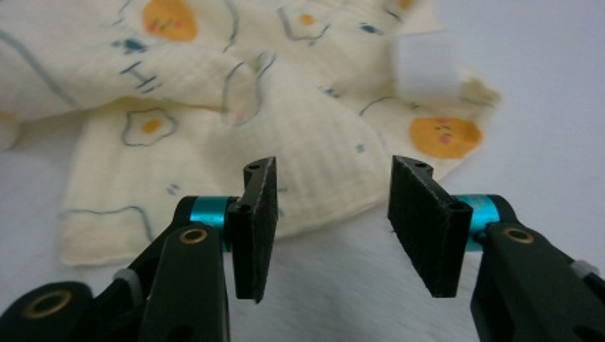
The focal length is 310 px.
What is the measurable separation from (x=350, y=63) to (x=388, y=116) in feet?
0.142

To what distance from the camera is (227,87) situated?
17.1cm

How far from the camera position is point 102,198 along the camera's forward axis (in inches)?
5.08

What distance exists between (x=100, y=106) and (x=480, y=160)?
0.660ft

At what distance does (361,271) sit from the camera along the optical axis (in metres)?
0.126

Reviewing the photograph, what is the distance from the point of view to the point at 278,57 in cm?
18.9

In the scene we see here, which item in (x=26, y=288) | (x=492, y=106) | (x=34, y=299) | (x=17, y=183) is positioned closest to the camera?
(x=34, y=299)

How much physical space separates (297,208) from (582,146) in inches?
6.30

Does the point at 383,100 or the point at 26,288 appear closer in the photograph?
the point at 26,288

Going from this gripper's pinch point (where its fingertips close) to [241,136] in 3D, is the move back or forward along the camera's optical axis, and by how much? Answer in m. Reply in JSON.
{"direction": "forward", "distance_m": 0.037}

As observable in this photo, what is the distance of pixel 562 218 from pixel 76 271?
0.205 meters

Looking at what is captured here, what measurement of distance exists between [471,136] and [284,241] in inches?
4.46

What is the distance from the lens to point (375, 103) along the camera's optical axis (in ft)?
0.576

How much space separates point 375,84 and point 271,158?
10.8cm

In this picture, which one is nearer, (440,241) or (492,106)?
(440,241)

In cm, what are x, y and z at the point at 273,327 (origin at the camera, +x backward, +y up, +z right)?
(-11.4, -5.8, -1.1)

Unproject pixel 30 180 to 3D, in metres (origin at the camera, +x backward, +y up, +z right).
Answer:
(-0.145, -0.005, -0.128)

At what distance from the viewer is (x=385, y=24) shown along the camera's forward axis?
21.1 cm

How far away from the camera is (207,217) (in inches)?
2.99

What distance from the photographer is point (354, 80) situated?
0.183 m

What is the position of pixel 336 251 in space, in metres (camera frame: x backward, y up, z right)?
(-0.130, -0.034, 0.014)

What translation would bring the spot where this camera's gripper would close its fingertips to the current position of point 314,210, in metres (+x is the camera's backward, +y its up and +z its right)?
(-0.017, -0.010, -0.004)

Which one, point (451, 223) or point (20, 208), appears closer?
point (451, 223)

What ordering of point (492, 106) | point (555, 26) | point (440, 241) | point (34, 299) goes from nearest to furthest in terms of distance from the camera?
point (34, 299) → point (440, 241) → point (492, 106) → point (555, 26)

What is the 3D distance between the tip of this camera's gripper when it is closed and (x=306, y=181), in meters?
0.018

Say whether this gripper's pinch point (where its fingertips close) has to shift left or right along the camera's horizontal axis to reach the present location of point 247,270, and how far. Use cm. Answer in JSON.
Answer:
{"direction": "left", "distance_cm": 2.2}

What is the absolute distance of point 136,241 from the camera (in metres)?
0.113
